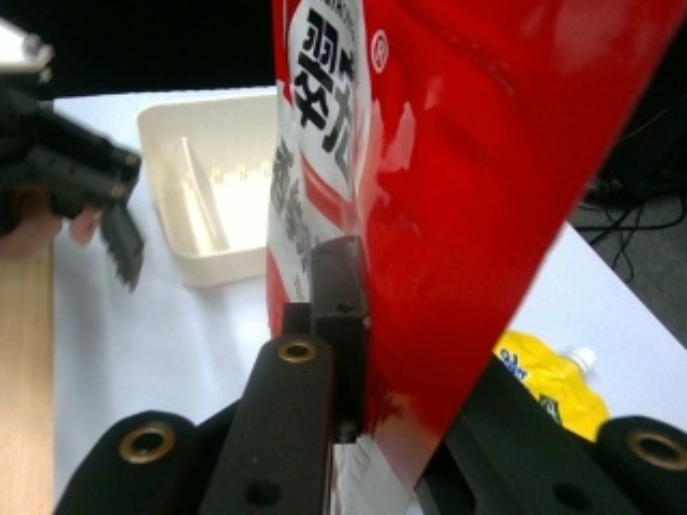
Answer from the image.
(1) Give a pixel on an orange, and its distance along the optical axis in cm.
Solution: I can't spot any orange.
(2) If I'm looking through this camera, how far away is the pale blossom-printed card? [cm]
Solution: This image doesn't seem to have a pale blossom-printed card in it.
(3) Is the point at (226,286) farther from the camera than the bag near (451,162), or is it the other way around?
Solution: the point at (226,286)
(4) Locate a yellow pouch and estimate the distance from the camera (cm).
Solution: (550,391), 35.6 centimeters
